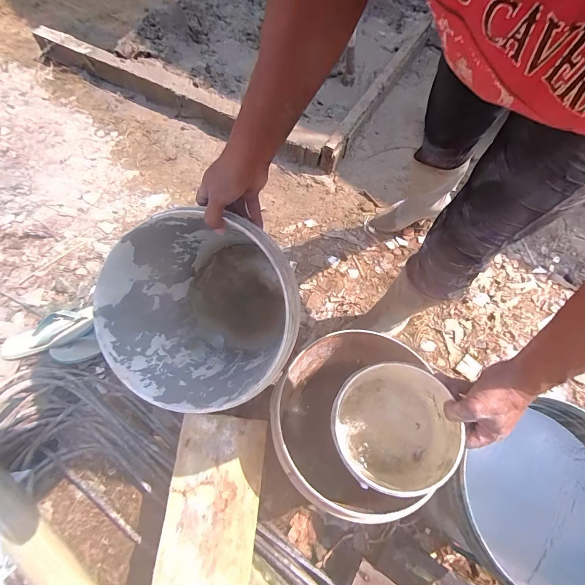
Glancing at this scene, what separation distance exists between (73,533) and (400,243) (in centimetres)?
123.7

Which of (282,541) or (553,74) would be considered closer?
(553,74)

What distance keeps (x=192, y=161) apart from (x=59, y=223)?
0.548 m

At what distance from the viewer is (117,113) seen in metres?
1.487

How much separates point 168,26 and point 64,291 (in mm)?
1402

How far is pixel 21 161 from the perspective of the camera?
131.0 cm

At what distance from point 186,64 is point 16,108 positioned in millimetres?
781

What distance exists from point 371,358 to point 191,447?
415 mm

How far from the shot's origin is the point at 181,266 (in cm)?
71.8

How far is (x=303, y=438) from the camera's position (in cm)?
82.1

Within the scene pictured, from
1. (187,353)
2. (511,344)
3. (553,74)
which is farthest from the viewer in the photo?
(511,344)

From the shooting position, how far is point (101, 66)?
1.589 metres

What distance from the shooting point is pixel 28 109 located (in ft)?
4.857

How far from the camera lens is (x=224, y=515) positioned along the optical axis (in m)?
0.608

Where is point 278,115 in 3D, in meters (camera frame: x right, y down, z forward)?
(-0.017, -0.219, 0.408)

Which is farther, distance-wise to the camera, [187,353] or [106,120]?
[106,120]

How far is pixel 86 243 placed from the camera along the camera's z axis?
1.128m

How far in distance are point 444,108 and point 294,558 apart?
102.5 centimetres

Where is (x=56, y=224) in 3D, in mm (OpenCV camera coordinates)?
(-834, -241, 1165)

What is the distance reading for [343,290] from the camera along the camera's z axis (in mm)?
1110

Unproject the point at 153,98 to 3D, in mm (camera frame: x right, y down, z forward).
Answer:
(-625, -877, 1486)

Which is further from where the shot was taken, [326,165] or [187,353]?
[326,165]

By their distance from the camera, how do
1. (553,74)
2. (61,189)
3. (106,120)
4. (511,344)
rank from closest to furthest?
(553,74) < (511,344) < (61,189) < (106,120)
